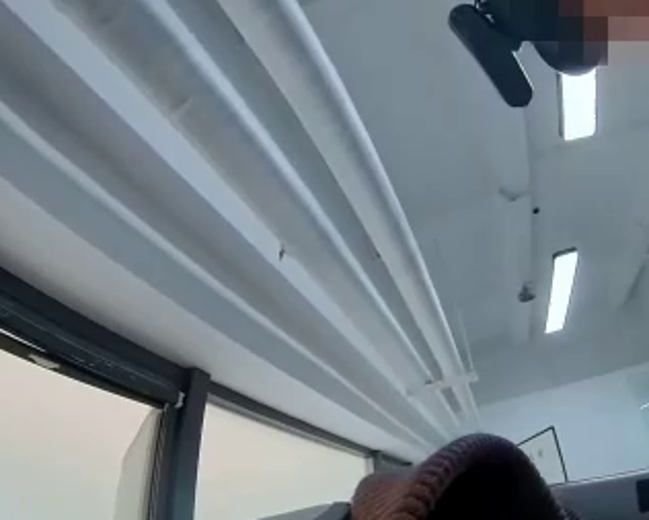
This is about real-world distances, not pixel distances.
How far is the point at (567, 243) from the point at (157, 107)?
Roughly 327 centimeters.
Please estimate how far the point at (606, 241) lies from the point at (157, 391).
They're about 375 centimeters apart.
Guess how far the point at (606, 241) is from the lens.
Estimated at 248 centimeters.
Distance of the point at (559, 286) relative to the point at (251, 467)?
My estimate is 260 centimeters.
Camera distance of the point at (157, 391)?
Approximately 82 centimeters.
